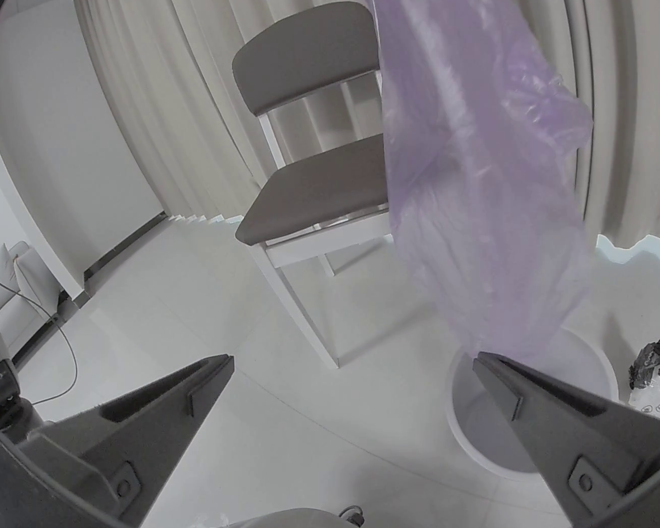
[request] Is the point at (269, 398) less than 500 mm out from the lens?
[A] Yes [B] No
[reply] [B] No
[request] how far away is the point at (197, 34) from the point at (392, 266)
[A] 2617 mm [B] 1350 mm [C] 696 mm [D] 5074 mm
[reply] [B] 1350 mm
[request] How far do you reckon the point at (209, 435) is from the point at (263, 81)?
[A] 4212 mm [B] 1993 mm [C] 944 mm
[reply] [C] 944 mm
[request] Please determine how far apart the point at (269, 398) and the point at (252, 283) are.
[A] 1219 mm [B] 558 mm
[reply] [B] 558 mm
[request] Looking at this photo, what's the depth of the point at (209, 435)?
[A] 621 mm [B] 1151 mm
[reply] [A] 621 mm
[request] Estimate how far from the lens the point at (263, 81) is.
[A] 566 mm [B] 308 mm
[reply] [A] 566 mm
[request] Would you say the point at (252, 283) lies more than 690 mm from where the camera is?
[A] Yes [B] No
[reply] [A] Yes
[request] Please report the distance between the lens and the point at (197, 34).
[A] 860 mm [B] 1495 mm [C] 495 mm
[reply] [A] 860 mm
